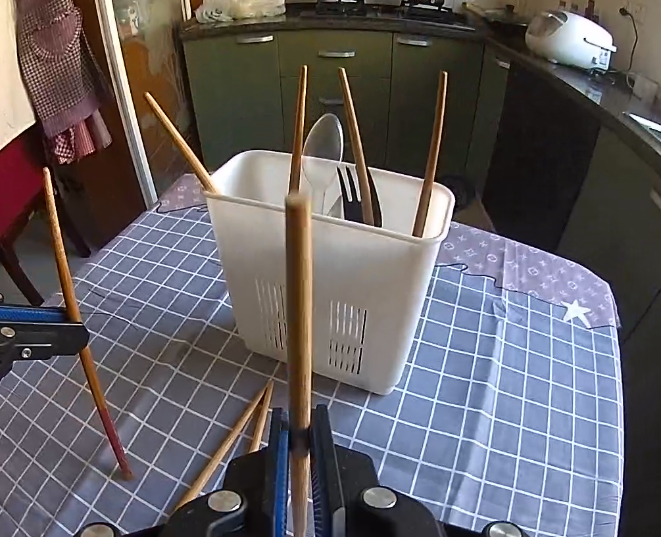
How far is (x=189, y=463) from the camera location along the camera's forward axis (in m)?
0.255

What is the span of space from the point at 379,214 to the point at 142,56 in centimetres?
133.8

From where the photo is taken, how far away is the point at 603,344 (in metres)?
0.344

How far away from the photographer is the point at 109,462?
0.248 m

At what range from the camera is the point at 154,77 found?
50.99 inches

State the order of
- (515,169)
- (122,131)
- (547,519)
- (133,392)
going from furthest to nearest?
(515,169) > (122,131) > (133,392) > (547,519)

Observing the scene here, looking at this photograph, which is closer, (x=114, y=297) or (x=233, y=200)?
(x=233, y=200)

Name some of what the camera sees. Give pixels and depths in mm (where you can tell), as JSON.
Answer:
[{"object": "glass door", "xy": [139, 35]}, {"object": "rice cooker", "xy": [568, 39], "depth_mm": 1048}, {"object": "checked apron", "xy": [53, 35], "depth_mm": 842}, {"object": "dark counter", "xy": [644, 121]}]

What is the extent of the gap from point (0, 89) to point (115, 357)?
107.2cm

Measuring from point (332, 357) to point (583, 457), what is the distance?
22.6 centimetres

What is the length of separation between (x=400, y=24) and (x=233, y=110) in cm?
81.6

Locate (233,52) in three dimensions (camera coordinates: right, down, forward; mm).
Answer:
(-378, -923, 1505)

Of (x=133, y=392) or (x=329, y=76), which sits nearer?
(x=133, y=392)

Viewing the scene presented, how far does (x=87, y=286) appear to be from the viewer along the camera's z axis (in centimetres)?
39.2

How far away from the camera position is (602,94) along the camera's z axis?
90.9 cm

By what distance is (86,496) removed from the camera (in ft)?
0.734

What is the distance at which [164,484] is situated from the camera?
240 mm

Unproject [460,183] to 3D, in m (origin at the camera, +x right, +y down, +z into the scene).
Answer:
(0.643, -0.432, 1.907)
